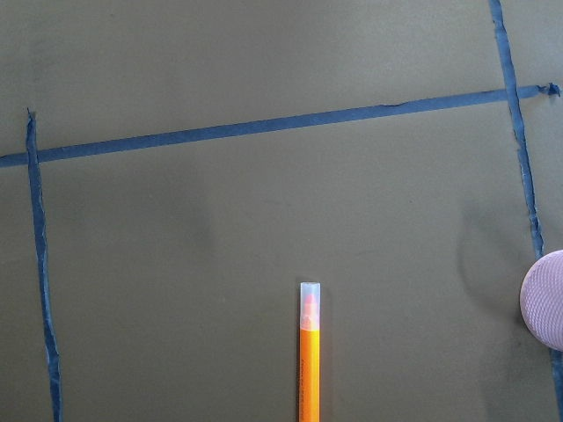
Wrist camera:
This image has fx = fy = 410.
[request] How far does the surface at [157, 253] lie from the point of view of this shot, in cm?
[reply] roughly 33.1 centimetres
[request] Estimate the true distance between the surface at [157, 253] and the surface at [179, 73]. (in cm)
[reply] roughly 15.0 centimetres
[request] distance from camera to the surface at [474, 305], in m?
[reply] roughly 0.331 metres
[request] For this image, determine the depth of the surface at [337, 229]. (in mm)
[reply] roughly 334 millimetres
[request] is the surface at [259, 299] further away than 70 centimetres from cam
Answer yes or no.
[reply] no
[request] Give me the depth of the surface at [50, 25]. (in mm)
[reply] roughly 342 millimetres
